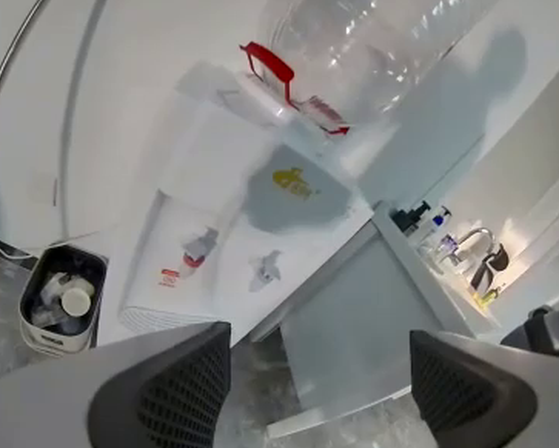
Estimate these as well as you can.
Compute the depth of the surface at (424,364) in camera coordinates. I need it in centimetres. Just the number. 6.3
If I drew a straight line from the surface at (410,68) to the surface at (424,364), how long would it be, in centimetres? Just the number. 35.5
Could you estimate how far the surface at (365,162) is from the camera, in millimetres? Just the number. 580
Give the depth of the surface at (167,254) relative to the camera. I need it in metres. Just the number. 0.329
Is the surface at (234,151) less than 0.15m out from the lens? Nope
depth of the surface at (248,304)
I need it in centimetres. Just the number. 45.0
